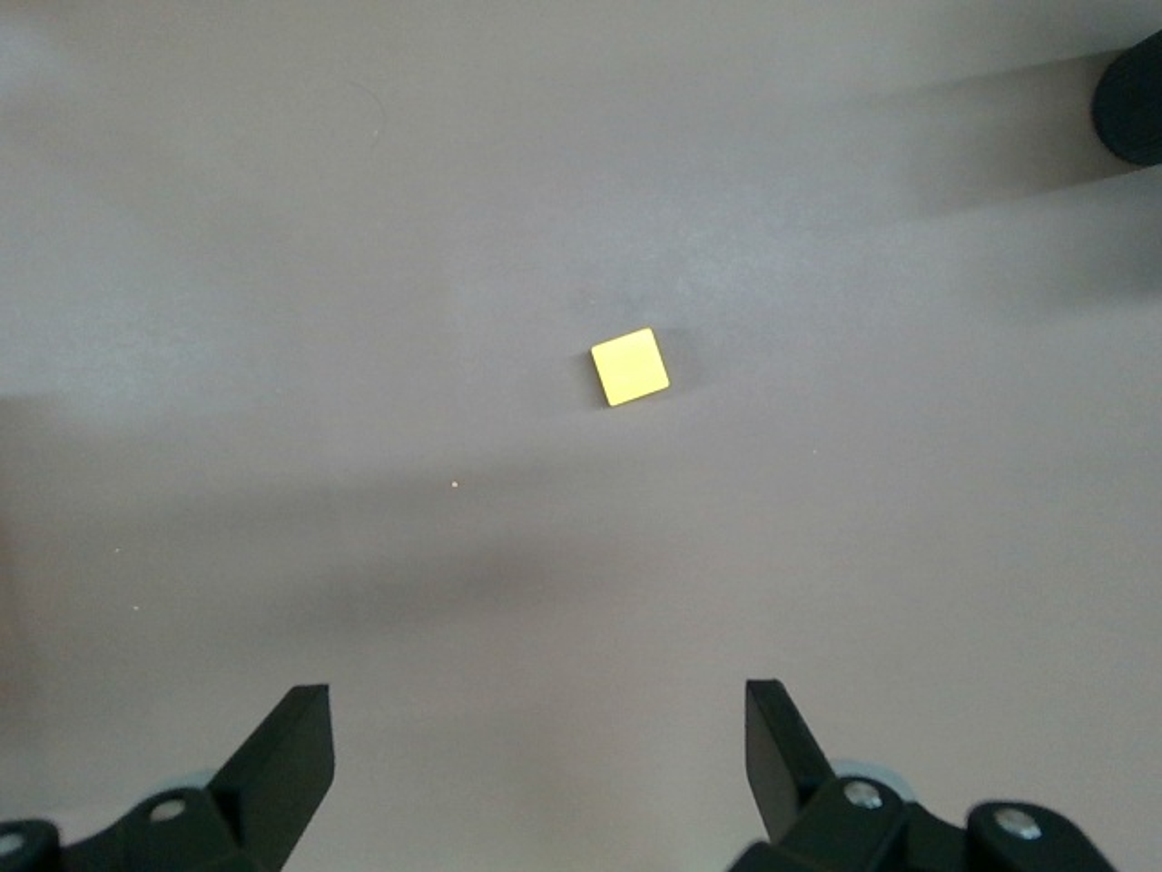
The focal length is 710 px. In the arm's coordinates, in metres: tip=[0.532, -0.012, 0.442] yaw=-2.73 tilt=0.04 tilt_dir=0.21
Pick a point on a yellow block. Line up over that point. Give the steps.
Yellow block: pixel (630, 367)
Where the gripper would land: (589, 452)
Offset right in the picture ≈ 0.034 m
Offset up in the picture ≈ 0.073 m
Picture right, in the arm's axes = (cos(yaw), sin(yaw)) = (cos(-2.73), sin(-2.73)) = (-0.916, -0.400)
Picture up, in the arm's axes = (-sin(yaw), cos(yaw)) = (0.400, -0.916)
Move = offset right * picture right + offset up * picture up = 0.034 * (-0.916, -0.400) + 0.073 * (0.400, -0.916) = (-0.002, -0.080) m
Target = tip + move = (0.532, -0.012) + (-0.002, -0.080) = (0.530, -0.092) m
Distance to move = sqrt((-0.002)^2 + (-0.080)^2) = 0.080 m
Lined up to begin with (within 0.02 m)? 0.080 >= 0.02, so no
